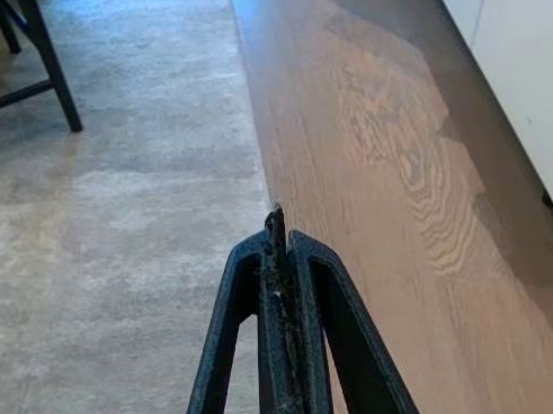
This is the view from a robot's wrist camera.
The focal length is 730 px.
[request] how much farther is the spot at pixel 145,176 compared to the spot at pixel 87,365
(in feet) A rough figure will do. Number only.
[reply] 1
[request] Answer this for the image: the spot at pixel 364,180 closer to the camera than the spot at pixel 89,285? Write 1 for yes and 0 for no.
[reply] 0
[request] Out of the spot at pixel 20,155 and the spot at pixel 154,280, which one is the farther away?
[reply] spot at pixel 20,155
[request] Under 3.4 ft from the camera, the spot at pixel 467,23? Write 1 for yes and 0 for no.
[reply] 0
